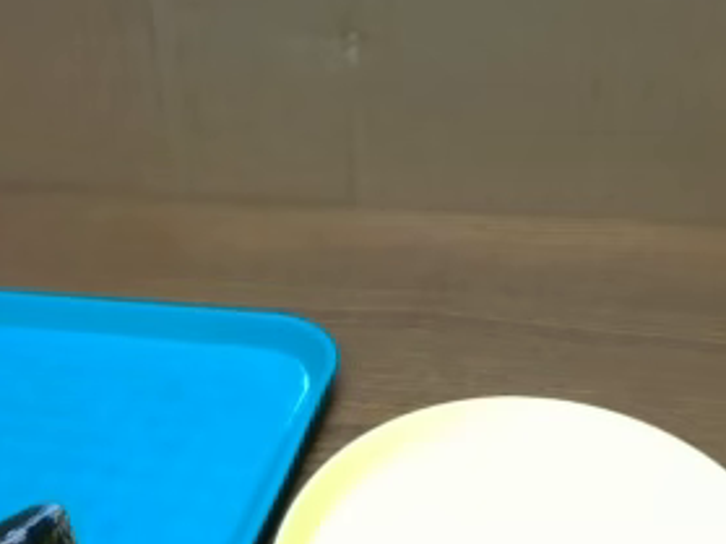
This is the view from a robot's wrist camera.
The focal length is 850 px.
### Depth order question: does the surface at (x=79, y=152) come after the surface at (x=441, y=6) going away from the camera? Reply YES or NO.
YES

